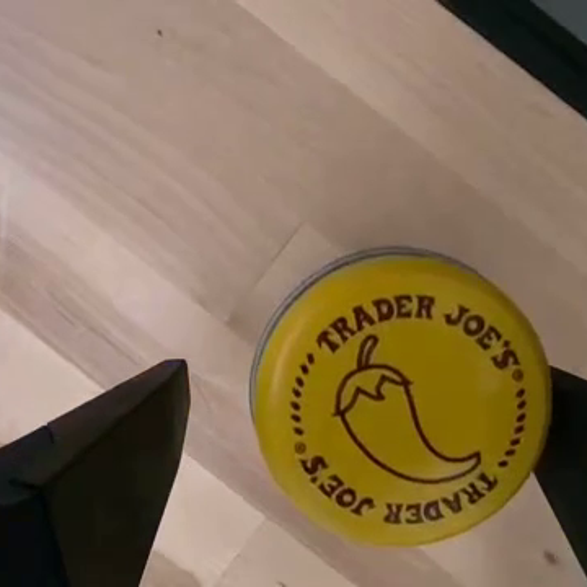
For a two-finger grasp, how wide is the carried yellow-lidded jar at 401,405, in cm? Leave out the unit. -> 4.9
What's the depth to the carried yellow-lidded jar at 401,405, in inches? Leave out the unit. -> 3.3
